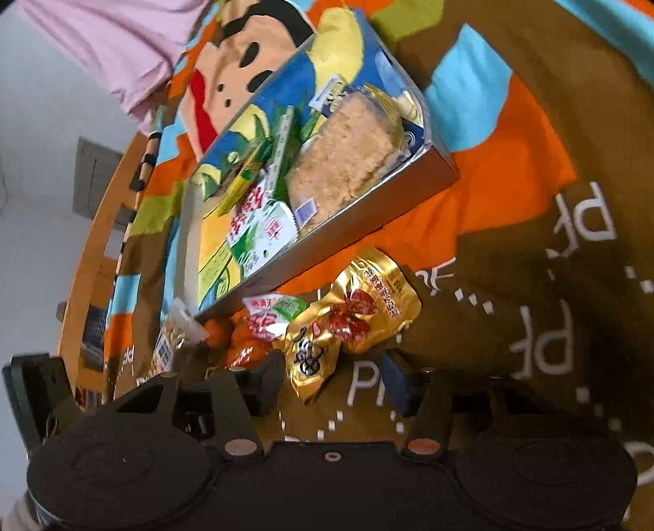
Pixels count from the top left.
In this picture, how far from the camera is the surface at (319, 414) in centimetres? Number only.
=> 16.4
How far is the surface at (77, 368) located from the surface at (183, 313) in centimetres? Number only.
=> 46.9
Kindly provide the distance between the surface at (275, 333) and the surface at (205, 280). Use centimetres. Number only.
=> 19.5
Estimate the distance from the camera to the surface at (474, 93). Use centimetres. Number only.
=> 14.6
